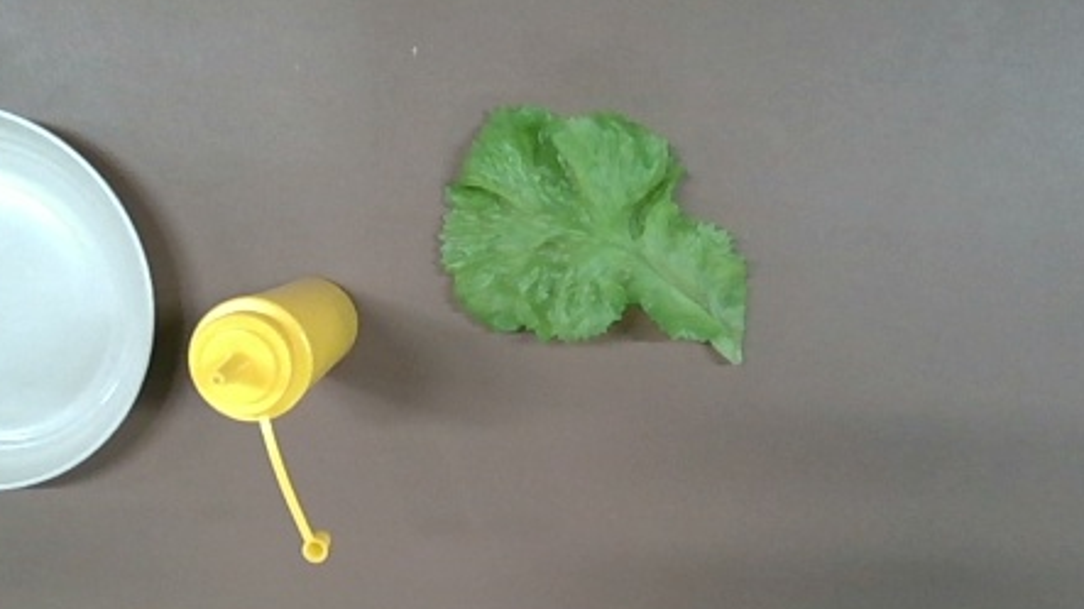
<question>Counting the green lettuce leaf and the yellow squeeze bottle located at (x=263, y=350), how many lie further right in the image than the yellow squeeze bottle located at (x=263, y=350): none or one?</question>
<answer>one</answer>
<question>If the arm swaps the places of the yellow squeeze bottle located at (x=263, y=350) and the green lettuce leaf, which way does the green lettuce leaf travel in the image, left or right?</question>
<answer>left</answer>
